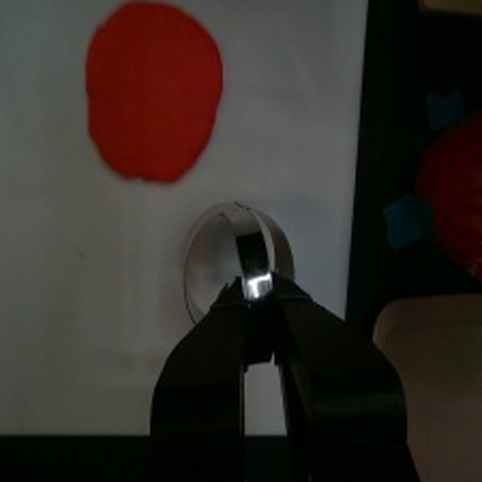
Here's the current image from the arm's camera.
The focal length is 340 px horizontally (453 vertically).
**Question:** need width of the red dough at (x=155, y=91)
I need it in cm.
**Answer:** It measures about 8.0 centimetres.

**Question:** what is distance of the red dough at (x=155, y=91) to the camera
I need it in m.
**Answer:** It's about 0.199 metres away.

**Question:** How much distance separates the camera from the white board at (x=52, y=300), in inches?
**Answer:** The camera is 8.3 inches from the white board at (x=52, y=300).

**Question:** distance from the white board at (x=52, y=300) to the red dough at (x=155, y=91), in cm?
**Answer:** Estimated: 11.8 centimetres.

